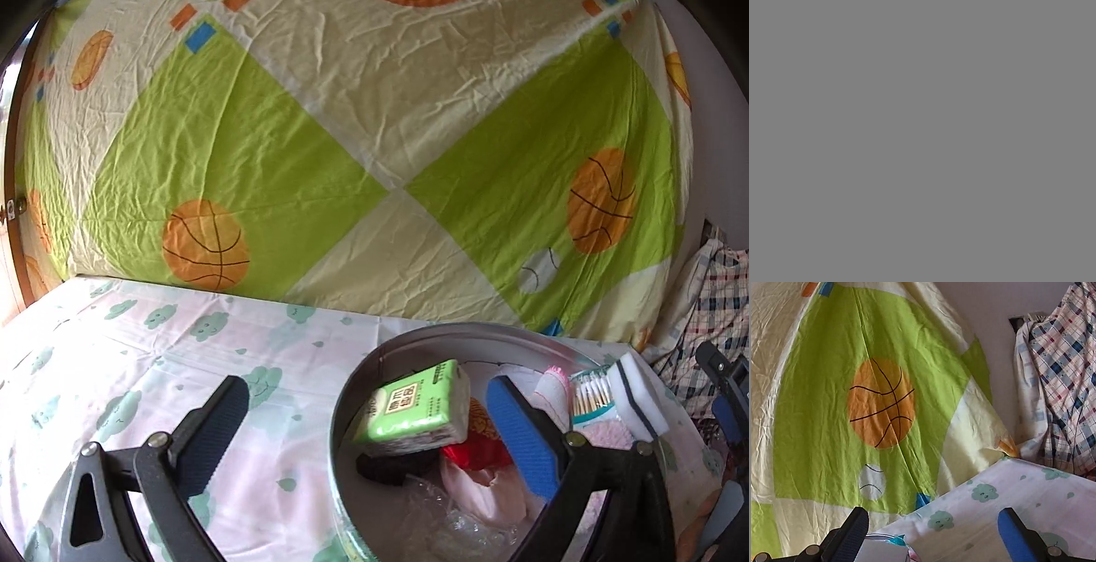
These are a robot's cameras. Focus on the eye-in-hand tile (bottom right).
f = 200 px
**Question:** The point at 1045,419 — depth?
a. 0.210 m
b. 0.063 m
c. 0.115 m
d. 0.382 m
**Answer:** d

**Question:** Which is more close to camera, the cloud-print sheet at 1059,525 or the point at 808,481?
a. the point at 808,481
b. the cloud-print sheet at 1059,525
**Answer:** b

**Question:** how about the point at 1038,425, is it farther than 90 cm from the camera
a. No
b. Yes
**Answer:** a

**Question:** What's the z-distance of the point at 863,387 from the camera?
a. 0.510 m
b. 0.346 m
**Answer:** b

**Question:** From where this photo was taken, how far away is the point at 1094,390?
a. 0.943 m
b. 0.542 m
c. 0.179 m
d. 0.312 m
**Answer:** d

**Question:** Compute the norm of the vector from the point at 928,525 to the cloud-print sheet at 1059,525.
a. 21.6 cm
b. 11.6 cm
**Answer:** a

